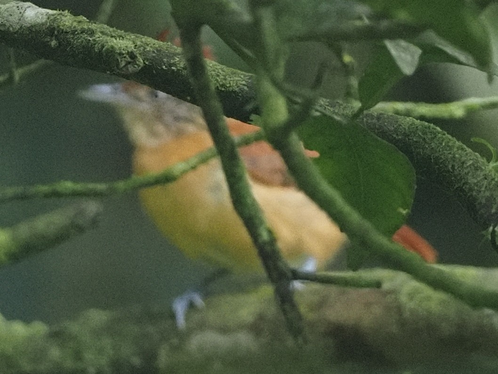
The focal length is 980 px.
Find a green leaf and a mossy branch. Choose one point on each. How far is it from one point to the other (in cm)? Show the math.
Green leaf: at (362, 172), depth ≈ 38.5 cm
Mossy branch: at (236, 176), depth ≈ 35.0 cm
Offset across the image ≈ 4.9 cm
Depth offset = 38.5 - 35.0 = 3.5 cm
Distance = sqrt(offset across the image^2 + depth offset^2) = sqrt(4.9^2 + 3.5^2) = 6.0 cm
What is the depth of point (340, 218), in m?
0.330
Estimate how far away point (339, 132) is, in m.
0.380
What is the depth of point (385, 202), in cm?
38.6
